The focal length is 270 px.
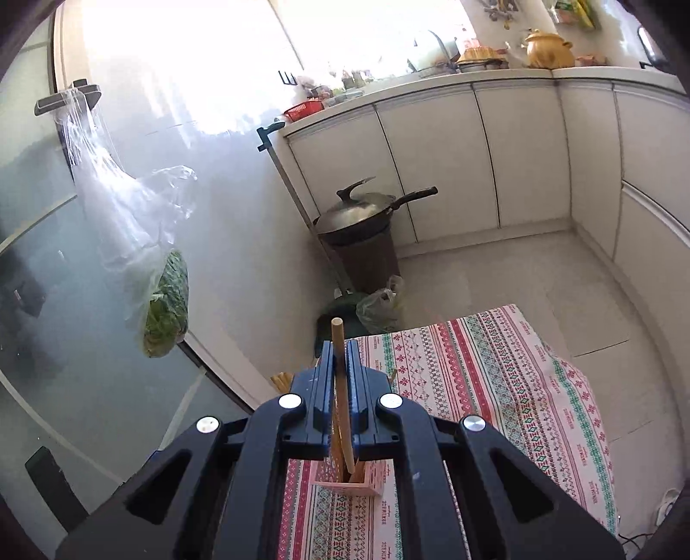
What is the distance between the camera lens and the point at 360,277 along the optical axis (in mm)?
1060

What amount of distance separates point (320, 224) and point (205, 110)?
57.0 centimetres

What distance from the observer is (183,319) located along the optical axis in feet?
0.947

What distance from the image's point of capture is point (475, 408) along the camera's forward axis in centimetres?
35.6

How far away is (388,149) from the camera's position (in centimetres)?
95.5

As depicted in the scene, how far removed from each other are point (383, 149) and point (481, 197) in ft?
1.520

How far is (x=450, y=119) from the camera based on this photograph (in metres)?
0.815

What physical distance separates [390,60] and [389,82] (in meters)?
0.155

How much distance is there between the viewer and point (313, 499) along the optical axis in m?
0.326

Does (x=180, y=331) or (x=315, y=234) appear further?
(x=315, y=234)

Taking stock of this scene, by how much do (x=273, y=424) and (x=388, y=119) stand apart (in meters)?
1.082

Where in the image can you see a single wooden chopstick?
(341,388)

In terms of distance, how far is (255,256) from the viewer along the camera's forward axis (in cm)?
76.1

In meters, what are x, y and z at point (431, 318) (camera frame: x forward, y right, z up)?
(0.921, 0.331, -0.120)

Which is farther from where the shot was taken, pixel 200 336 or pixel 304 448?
pixel 200 336

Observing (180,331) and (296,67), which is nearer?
(180,331)

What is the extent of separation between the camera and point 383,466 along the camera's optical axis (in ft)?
1.109

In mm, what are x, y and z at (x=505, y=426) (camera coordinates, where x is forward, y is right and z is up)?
(313, 257, -222)
